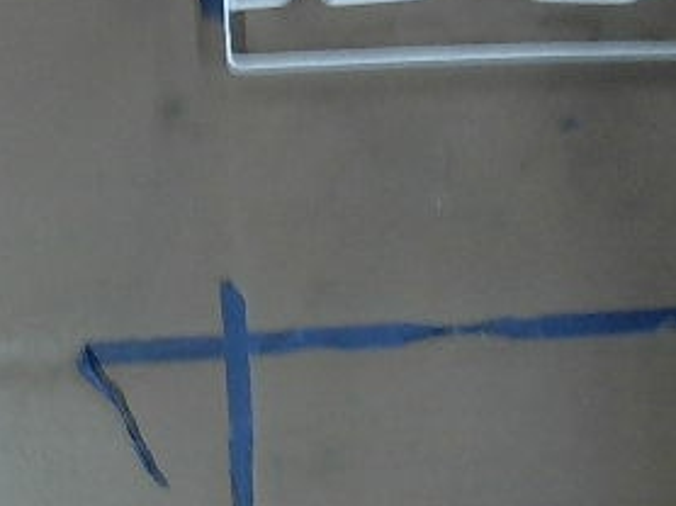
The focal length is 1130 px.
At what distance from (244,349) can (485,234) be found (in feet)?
0.368

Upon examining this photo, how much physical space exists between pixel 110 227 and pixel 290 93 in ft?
0.317

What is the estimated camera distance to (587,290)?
490mm

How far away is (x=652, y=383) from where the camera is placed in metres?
0.488

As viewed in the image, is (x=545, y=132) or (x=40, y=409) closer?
(x=40, y=409)

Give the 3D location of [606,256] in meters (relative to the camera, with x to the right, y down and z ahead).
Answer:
(0.111, 0.001, 0.493)

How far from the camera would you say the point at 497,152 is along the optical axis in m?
0.494

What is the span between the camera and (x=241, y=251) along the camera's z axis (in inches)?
18.89

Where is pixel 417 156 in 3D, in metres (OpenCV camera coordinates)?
(0.033, -0.041, 0.491)

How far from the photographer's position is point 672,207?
1.633 feet

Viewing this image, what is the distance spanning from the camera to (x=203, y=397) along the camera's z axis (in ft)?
1.544

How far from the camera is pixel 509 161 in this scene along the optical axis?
1.620 ft

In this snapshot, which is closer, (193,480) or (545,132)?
(193,480)

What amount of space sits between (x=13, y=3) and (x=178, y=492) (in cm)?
22.4

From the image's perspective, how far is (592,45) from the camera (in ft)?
1.638

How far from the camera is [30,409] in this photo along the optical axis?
46.4 cm

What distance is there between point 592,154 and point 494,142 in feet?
0.134

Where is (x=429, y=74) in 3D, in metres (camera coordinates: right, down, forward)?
(0.039, -0.077, 0.495)

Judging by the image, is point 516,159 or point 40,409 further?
point 516,159

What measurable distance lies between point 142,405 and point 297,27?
6.92 inches

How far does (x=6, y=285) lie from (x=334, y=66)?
0.556ft
